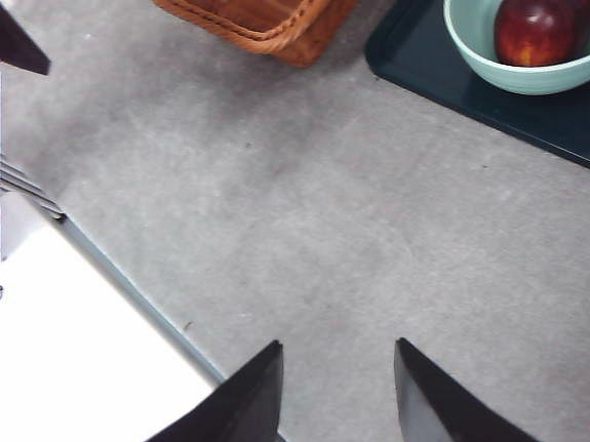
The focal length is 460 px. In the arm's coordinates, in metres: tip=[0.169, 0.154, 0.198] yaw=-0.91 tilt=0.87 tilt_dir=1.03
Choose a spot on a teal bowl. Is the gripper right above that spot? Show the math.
Teal bowl: at (468, 17)
Spot straight below the gripper: (453, 410)
Offset right in the image ≈ 0.041 m
Offset up in the image ≈ 0.245 m
Image right, in the arm's axes = (cos(yaw), sin(yaw)) = (cos(-0.91), sin(-0.91)) = (0.614, -0.790)
Image up, in the arm's axes = (-sin(yaw), cos(yaw)) = (0.790, 0.614)
Move = offset right × image right + offset up × image up = 0.041 × (0.614, -0.790) + 0.245 × (0.790, 0.614) = (0.219, 0.118) m
New position = tip + move = (0.169, 0.154) + (0.219, 0.118) = (0.388, 0.272) m
Distance to move = √(0.219² + 0.118²) = 0.249 m
Lined up (within 0.02 m)? 0.249 ≥ 0.02, so no
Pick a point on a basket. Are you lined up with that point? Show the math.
Basket: at (290, 30)
Spot straight below the gripper: (453, 410)
Offset right in the image ≈ -0.078 m
Offset up in the image ≈ 0.253 m
Image right, in the arm's axes = (cos(yaw), sin(yaw)) = (cos(-0.91), sin(-0.91)) = (0.614, -0.790)
Image up, in the arm's axes = (-sin(yaw), cos(yaw)) = (0.790, 0.614)
Move = offset right × image right + offset up × image up = -0.078 × (0.614, -0.790) + 0.253 × (0.790, 0.614) = (0.152, 0.217) m
New position = tip + move = (0.169, 0.154) + (0.152, 0.217) = (0.321, 0.371) m
Distance to move = √(0.152² + 0.217²) = 0.265 m
Lined up (within 0.02 m)? 0.265 ≥ 0.02, so no
